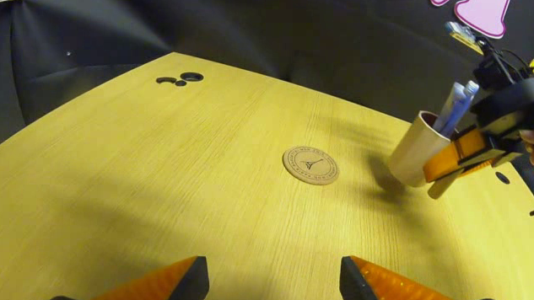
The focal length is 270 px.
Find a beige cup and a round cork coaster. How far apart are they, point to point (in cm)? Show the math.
Beige cup: at (423, 142), depth: about 32.7 cm
Round cork coaster: at (310, 165), depth: about 41.7 cm
Difference across the image: about 15.0 cm
Depth difference = 41.7 - 32.7 = 9.0 cm
Distance = sqrt(difference across the image^2 + depth difference^2) = sqrt(15.0^2 + 9.0^2) = 17.5 cm
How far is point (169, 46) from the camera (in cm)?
63.2
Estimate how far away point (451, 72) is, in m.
0.52
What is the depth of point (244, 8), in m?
0.54
